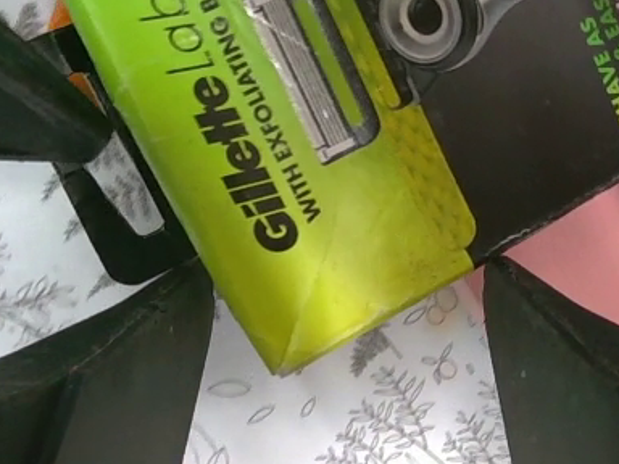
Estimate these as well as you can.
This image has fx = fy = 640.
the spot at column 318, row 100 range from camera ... 0.116 m
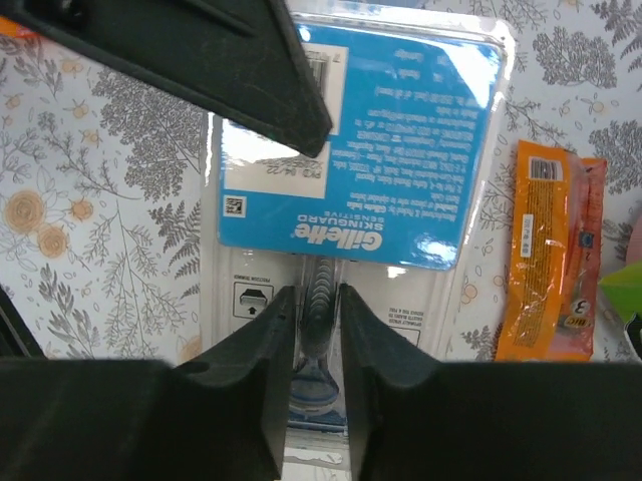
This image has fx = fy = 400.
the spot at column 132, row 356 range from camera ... 0.336 m
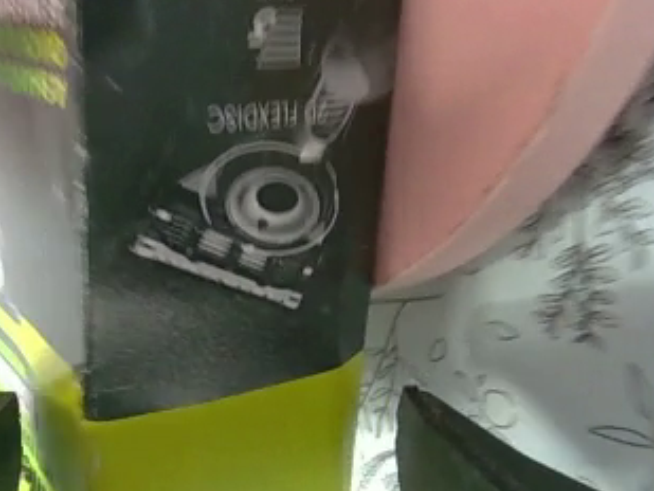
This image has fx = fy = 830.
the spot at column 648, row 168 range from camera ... 0.137 m
